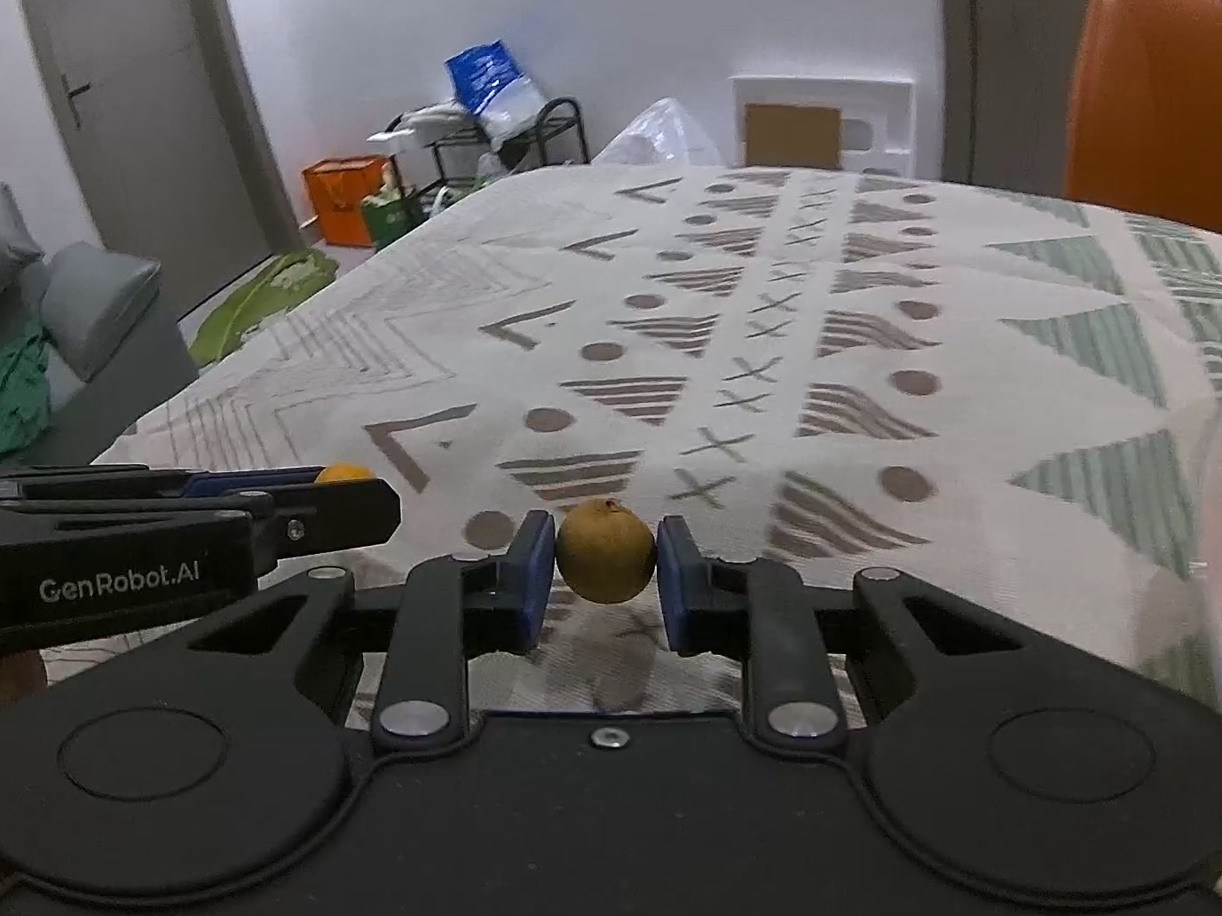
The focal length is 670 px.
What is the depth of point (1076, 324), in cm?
23.7
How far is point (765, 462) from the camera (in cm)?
20.5
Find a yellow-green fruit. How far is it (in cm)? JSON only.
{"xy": [603, 542], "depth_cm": 12.7}
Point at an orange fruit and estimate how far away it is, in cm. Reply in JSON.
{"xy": [361, 474], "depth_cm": 18.1}
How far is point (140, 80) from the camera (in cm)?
186.3
